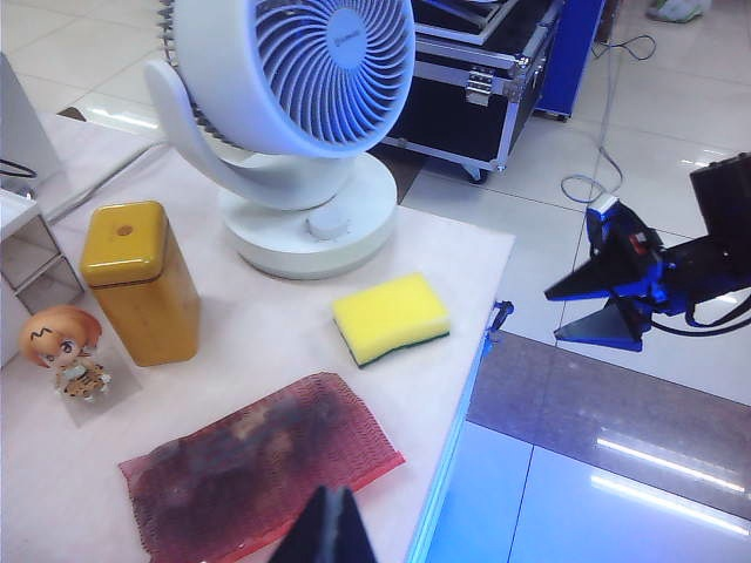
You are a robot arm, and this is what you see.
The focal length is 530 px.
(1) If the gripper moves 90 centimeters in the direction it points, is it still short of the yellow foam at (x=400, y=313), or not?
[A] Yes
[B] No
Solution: B
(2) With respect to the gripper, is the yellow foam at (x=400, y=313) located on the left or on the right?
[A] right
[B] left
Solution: A
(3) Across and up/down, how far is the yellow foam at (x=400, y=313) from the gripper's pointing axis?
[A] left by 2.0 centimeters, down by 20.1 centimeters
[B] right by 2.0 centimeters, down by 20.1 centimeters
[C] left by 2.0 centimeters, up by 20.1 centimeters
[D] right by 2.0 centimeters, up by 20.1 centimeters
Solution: B
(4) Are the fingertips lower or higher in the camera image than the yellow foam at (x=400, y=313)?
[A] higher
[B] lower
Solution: B
